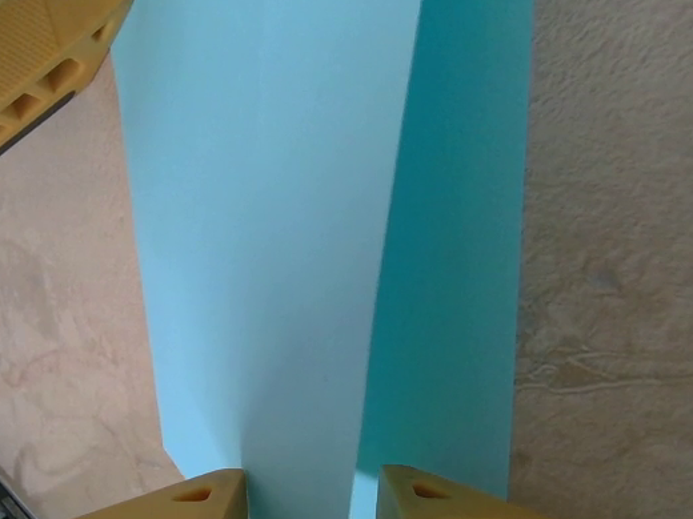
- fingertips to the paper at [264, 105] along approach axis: 20 mm
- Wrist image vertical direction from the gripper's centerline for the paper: Up
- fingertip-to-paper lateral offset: 8 mm to the left
